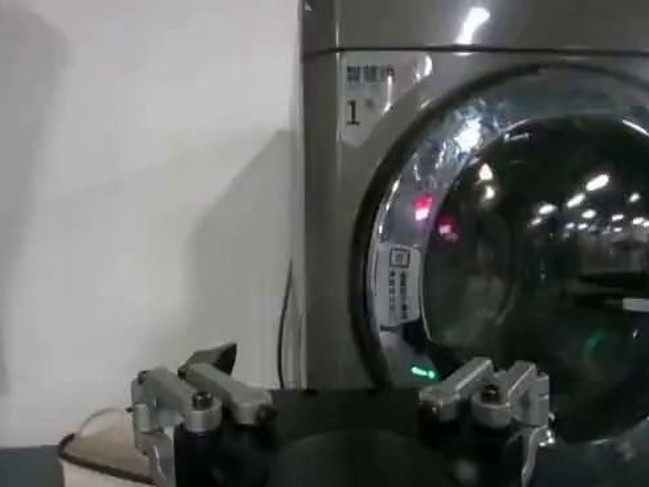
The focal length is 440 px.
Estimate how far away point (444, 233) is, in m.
0.610
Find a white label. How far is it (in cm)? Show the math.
Location: (399, 257)
Edges: (396, 325), (398, 245)
Size in pixels = √((398 - 396)² + (325 - 245)²) = 80 px
Actual size ≈ 10.1 cm
Distance from the camera = focal length × actual size / size in pixels = 440 × 10.1 / 80 = 55.5 cm
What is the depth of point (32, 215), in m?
1.381
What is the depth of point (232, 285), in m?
1.415
